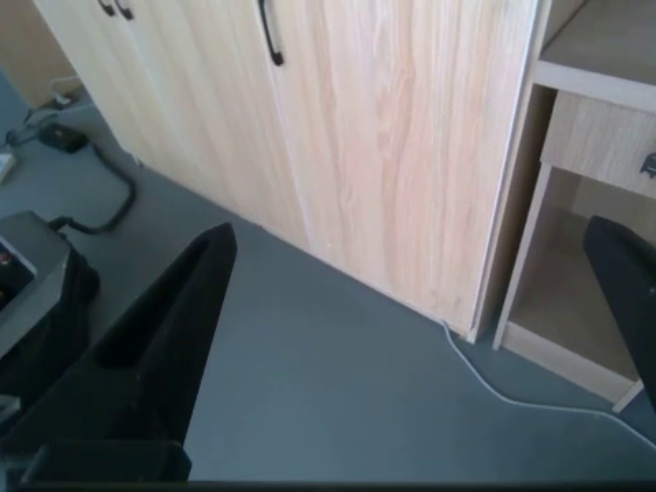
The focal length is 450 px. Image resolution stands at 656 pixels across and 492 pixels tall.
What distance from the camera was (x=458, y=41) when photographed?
522mm

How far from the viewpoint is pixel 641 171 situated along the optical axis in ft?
1.572

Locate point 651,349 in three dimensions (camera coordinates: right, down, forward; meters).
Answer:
(0.072, 0.023, 0.094)

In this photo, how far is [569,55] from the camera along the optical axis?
0.480 m

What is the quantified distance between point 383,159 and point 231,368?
57.2 cm

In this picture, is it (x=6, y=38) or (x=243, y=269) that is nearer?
(x=243, y=269)

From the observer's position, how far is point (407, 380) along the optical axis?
3.036 ft

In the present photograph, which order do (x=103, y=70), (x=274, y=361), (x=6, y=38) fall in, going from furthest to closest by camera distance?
(x=6, y=38) → (x=103, y=70) → (x=274, y=361)

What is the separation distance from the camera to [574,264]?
3.002ft

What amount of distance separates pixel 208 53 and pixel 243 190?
333 mm

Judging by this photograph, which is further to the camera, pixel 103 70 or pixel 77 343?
pixel 103 70

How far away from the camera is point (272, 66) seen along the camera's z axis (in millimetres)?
741

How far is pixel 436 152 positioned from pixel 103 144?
4.005 feet

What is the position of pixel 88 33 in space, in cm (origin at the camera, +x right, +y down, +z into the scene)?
(-52.3, -46.7, 104.1)

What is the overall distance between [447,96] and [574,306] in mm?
548

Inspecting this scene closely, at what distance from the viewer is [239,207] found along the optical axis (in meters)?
1.153

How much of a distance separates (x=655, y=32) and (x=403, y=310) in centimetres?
69.3

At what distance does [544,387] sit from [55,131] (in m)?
1.584

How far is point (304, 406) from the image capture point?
0.923m

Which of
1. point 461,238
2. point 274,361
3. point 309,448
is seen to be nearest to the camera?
point 461,238

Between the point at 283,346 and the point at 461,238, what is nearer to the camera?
the point at 461,238

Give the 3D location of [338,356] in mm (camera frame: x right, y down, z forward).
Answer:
(25, 241, 978)

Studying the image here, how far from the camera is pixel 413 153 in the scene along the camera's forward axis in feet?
2.223
